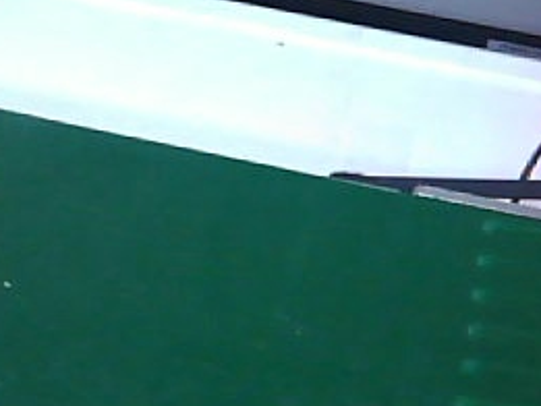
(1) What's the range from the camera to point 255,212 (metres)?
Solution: Estimated at 0.377 m.
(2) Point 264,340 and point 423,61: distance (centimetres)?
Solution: Approximately 23.5 cm.
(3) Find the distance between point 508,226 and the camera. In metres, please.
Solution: Point 508,226 sits about 0.373 m away.
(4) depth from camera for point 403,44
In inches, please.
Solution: Around 21.1 in.
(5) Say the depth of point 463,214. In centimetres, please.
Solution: 37.6 cm.
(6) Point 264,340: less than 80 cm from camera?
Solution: yep
